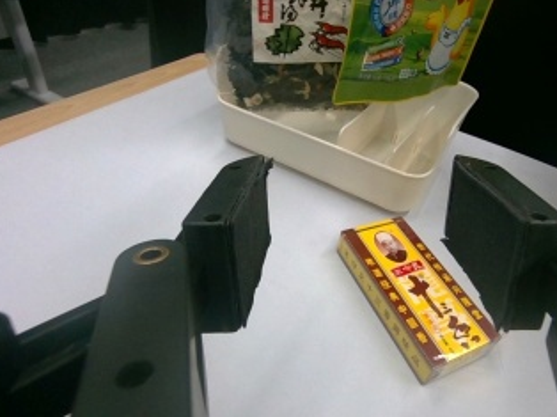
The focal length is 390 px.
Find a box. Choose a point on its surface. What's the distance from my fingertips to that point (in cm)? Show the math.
Where the fingertips would meet: at (352, 187), depth ≈ 10.8 cm
Box: at (440, 329), depth ≈ 24.7 cm
Ahead = object depth - fingertip depth = 24.7 - 10.8 = 13.9 cm
Right of the fingertips ≈ 6.3 cm
Down from the fingertips ≈ 8.5 cm
Total distance = √(ahead² + right² + down²) = √(13.9² + 6.3² + 8.5²) = 17.5 cm
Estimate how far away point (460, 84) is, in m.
0.39
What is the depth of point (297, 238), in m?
0.32
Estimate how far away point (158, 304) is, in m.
0.06
